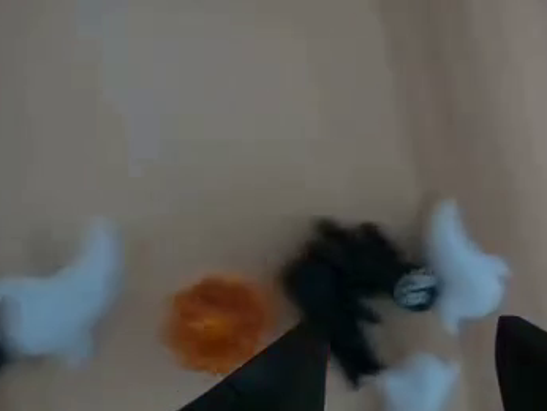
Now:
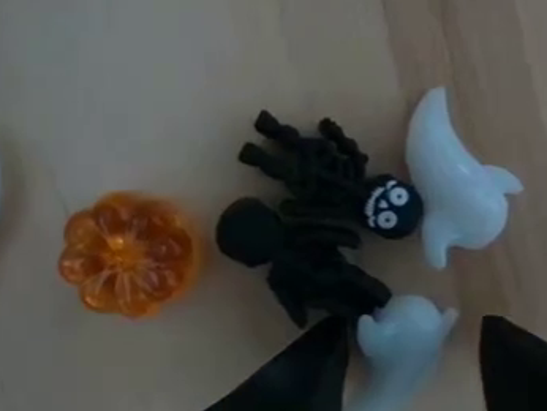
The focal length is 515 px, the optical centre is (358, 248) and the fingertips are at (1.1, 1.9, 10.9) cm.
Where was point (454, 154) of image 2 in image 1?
[463, 247]
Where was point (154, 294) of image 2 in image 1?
[234, 358]
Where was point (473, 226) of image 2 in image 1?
[476, 301]
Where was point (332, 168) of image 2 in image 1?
[376, 257]
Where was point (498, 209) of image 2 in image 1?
[494, 287]
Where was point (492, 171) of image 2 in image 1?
[490, 259]
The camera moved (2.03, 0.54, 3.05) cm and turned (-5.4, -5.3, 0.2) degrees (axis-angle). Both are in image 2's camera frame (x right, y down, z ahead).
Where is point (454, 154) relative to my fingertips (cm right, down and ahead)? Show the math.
Match in image 1: (463, 247)
Lens distortion: small
Corrected for the turn = (463, 247) rotated by (5.4, 5.3, -0.2) degrees = (514, 197)
Parallax in x = 514 − 454 = 60 px
Pixels from centre = 514 − 358 = 156 px
Depth = (focal length × move right − pixels from centre × move ahead) / parallax = (515 × 2.03 − 156 × 3.05) / 60 = (1045.45 − 475.8) / 60 = 569.65 / 60 = 9.5 cm
Right of the camera = (x − centre x) × depth / focal length = (454 − 358) × 9.5 / 515 = 1.8 cm
Down from the camera = (y − centre y) × depth / focal length = (154 − 248) × 9.5 / 515 = -1.7 cm
From the fingertips = (right, down, depth) − fingertips = (1.8, -1.7, 9.5) − (1.1, 1.9, 10.9) = (0.7, -3.6, -1.4) cm
Would the fingertips close on that exact spot? no
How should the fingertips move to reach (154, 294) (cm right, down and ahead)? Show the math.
Match in image 1: (234, 358)
Lens distortion: small
Corrected for the turn = (234, 358) rotated by (5.4, 5.3, -0.2) degrees = (285, 307)
Parallax in x = 285 − 154 = 131 px
Pixels from centre = 285 − 358 = -73 px
Depth = (focal length × move right − pixels from centre × move ahead) / parallax = (515 × 2.03 − (-73) × 3.05) / 131 = (1045.45 − (-222.65)) / 131 = 1268.1 / 131 = 9.7 cm
Right of the camera = (x − centre x) × depth / focal length = (154 − 358) × 9.7 / 515 = -3.8 cm
Down from the camera = (y − centre y) × depth / focal length = (294 − 248) × 9.7 / 515 = 0.9 cm
From the fingertips = (right, down, depth) − fingertips = (-3.8, 0.9, 9.7) − (1.1, 1.9, 10.9) = (-4.9, -1.0, -1.2) cm
Would the fingertips close on that exact spot? maybe
